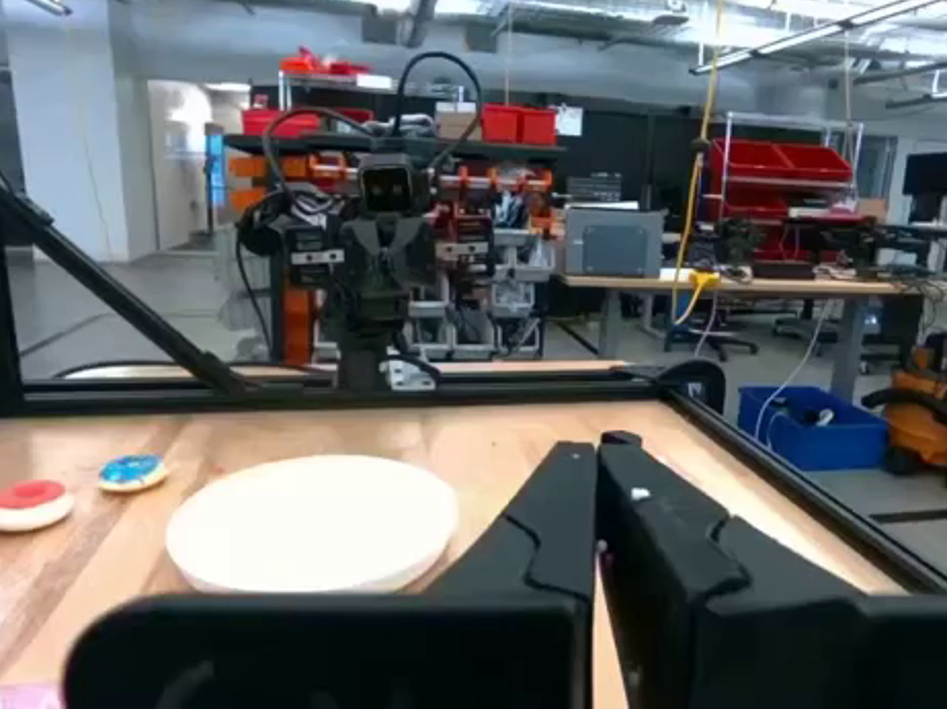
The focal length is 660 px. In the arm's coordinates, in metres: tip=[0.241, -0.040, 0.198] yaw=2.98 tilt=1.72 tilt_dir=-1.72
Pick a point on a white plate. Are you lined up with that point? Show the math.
White plate: at (322, 523)
Where the gripper would land if lowered vertically: below the picture
Offset right in the picture: about -0.155 m
Offset up in the picture: about 0.341 m
Picture right, in the arm's axes = (cos(yaw), sin(yaw)) = (cos(2.98), sin(2.98)) = (-0.987, 0.161)
Picture up, in the arm's axes = (-sin(yaw), cos(yaw)) = (-0.161, -0.987)
Move = offset right * picture right + offset up * picture up = -0.155 * (-0.987, 0.161) + 0.341 * (-0.161, -0.987) = (0.098, -0.362) m
New position = tip + move = (0.241, -0.040) + (0.098, -0.362) = (0.339, -0.402) m
Distance to move = sqrt(0.098^2 + (-0.362)^2) = 0.375 m
Lined up (within 0.02 m)? 0.375 >= 0.02, so no
